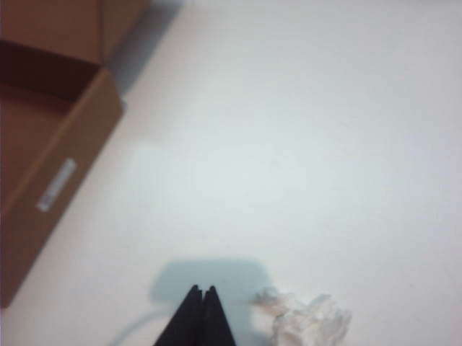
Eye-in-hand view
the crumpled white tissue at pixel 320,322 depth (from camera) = 242 mm.
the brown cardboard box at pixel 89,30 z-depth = 294 mm.
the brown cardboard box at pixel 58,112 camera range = 315 mm.
